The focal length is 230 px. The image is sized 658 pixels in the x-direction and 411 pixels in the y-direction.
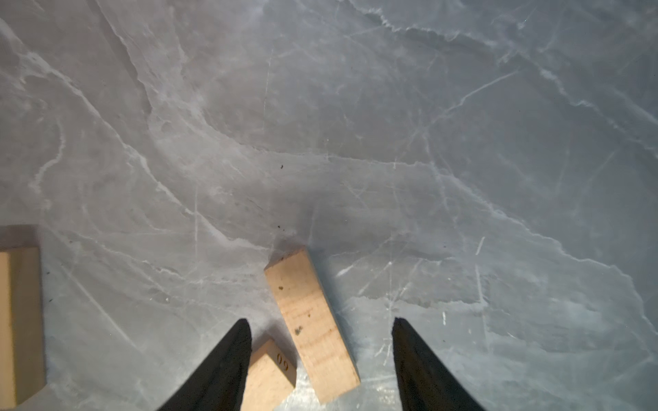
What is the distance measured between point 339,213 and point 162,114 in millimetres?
118

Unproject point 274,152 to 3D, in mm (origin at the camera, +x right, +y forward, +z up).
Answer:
(-28, 139, 26)

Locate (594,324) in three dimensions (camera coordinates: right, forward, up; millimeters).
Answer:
(173, 146, -74)

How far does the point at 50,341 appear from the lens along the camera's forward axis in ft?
0.43

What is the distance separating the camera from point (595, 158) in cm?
14.7

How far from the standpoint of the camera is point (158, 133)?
136 mm

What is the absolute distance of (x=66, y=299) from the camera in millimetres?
132

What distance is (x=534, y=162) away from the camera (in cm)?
14.5

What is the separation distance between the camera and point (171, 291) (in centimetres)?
13.5

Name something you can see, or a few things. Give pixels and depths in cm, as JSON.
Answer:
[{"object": "short bar", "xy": [311, 320], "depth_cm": 12.5}]

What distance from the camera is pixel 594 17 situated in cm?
14.8

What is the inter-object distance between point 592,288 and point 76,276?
0.31 meters

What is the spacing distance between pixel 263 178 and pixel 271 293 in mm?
64

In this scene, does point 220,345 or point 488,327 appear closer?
point 220,345

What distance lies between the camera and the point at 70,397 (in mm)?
132

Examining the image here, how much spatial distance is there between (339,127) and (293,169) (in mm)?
37
